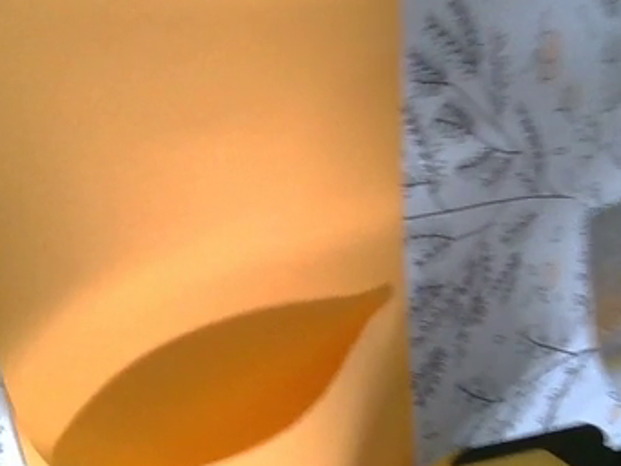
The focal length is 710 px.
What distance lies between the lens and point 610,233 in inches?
4.87

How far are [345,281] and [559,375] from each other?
12.1 centimetres

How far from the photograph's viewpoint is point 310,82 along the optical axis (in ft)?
0.488

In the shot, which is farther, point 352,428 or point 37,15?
point 352,428

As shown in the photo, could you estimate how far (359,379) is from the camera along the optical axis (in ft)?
0.563

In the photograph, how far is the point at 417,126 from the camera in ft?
0.576

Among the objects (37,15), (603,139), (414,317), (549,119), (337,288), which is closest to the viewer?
(37,15)

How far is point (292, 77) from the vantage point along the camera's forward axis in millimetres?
145

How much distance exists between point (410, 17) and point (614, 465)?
11.1cm

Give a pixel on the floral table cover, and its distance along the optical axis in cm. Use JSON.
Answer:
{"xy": [572, 68], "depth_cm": 21.9}

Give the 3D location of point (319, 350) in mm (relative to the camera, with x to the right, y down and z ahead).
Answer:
(2, 27, 161)

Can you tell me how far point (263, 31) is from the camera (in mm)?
140

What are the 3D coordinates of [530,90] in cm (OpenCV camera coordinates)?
(6.2, -4.0, 20.5)

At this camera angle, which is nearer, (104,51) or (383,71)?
(104,51)

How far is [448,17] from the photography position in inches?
6.98

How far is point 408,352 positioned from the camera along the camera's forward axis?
0.186m

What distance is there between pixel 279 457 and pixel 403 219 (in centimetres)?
6.4

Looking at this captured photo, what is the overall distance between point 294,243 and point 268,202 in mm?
11
